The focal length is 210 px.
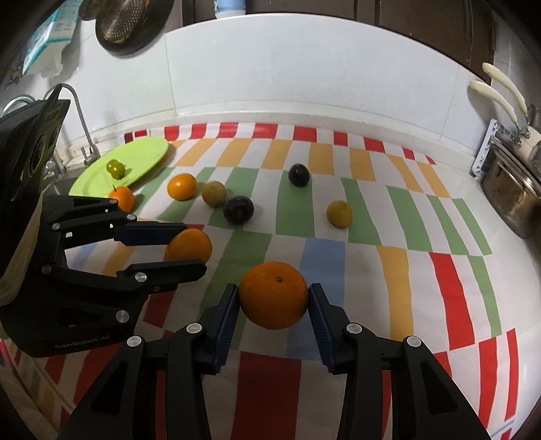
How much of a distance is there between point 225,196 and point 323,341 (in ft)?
0.597

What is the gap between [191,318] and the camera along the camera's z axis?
141 mm

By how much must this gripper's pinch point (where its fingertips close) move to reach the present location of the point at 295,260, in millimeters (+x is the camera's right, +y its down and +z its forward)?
(18, -13, 50)

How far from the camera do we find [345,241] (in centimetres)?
19.2

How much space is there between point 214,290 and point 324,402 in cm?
11.8

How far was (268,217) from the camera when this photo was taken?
21.4 cm

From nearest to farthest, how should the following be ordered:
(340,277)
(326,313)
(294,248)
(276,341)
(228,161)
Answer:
1. (326,313)
2. (276,341)
3. (340,277)
4. (294,248)
5. (228,161)

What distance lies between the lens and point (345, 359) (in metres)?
0.062

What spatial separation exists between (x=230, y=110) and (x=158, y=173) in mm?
191

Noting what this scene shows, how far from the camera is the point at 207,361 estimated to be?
6.3cm

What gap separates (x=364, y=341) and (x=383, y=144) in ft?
1.275

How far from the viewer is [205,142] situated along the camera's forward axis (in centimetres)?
34.8

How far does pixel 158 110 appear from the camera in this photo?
0.360 meters

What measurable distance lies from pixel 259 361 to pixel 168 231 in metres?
0.113

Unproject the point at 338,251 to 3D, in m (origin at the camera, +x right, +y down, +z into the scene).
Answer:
(0.059, 0.017, 0.185)

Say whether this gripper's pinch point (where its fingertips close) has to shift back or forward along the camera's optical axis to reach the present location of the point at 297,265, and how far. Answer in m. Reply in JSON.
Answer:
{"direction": "forward", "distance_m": 0.045}

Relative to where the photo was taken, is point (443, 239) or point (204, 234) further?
point (443, 239)

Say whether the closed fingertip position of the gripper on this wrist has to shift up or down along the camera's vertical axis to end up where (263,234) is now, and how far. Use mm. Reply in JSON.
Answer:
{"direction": "up", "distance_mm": 35}

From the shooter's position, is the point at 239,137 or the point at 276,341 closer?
the point at 276,341

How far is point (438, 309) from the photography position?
0.451ft

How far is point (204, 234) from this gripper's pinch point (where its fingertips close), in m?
0.064

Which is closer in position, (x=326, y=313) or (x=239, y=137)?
(x=326, y=313)

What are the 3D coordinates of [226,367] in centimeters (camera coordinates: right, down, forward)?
(-3.2, 9.1, 11.8)

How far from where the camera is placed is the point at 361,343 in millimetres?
64

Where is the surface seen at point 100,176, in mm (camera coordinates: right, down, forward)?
(-337, -110, 289)

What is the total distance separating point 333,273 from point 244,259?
0.253 ft

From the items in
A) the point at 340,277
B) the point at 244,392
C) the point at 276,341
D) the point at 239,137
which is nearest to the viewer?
the point at 244,392
